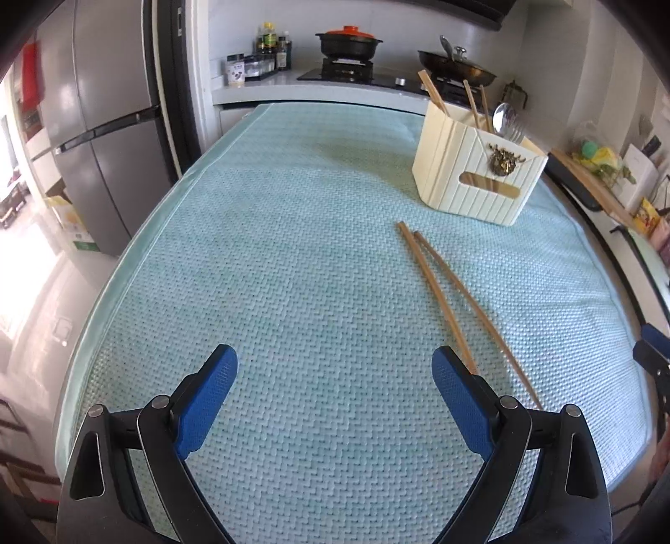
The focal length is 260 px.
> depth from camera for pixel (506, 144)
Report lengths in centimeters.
21.8 cm.
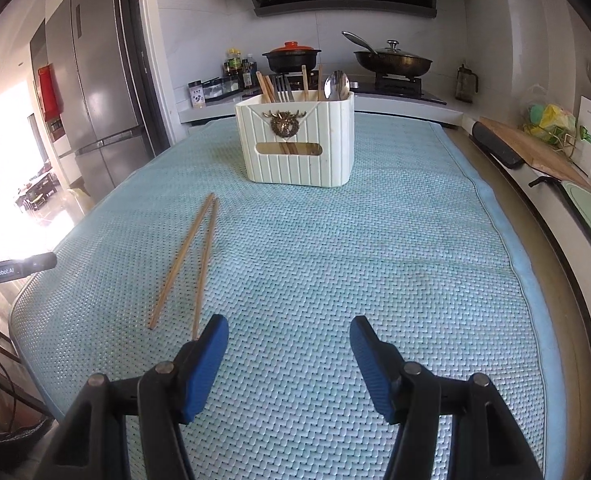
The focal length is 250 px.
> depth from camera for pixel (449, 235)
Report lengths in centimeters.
25.4 cm.
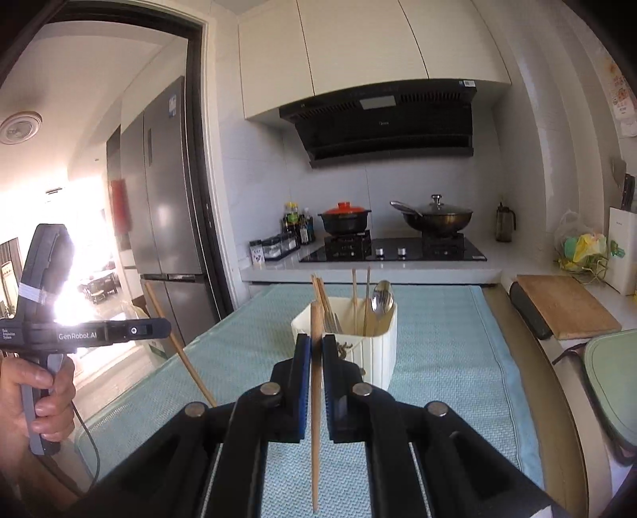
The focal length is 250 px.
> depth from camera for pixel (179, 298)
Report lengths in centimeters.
123.0 cm.
